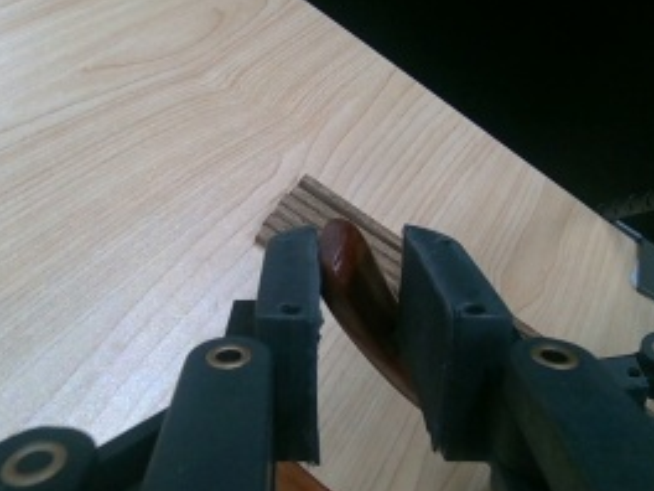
What depth does the camera see point <172, 58> at?

27.1 centimetres

Camera-to-brown wooden spoon at <353, 286> range?

9.7 centimetres

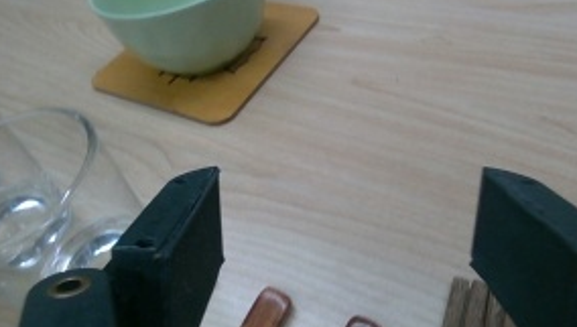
What depth does the camera see point <277, 283> at?

20.9 centimetres

Camera-to-point <425, 157> range?

23.9 centimetres

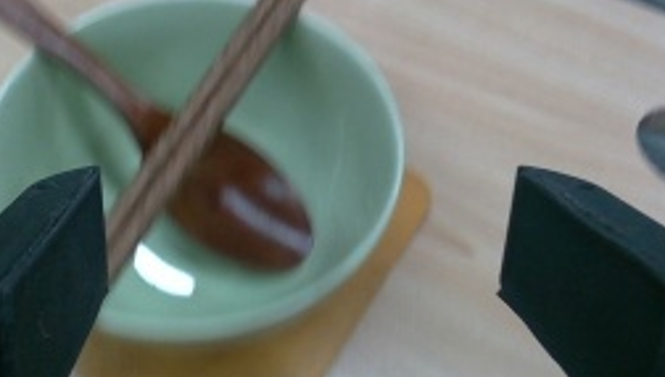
What depth does the camera see the dark wooden spoon at <228, 193> at?

19.0 centimetres

Camera-to-small wooden mat at <281, 373> range?

19.3 centimetres

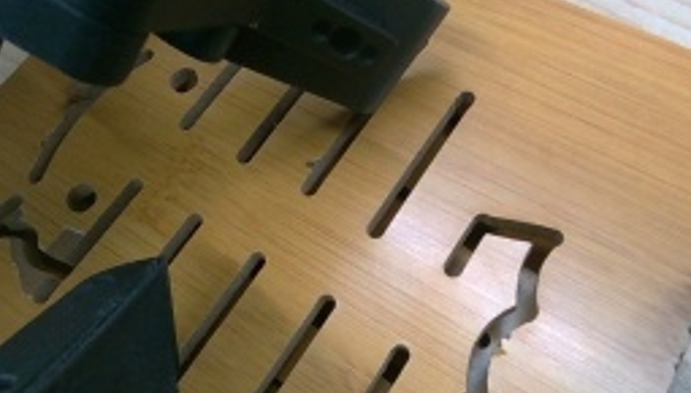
What depth does the camera see the slotted bamboo board at <573, 150> at?

9.5 centimetres

Camera-to-point <323, 150> range?

10.4 centimetres

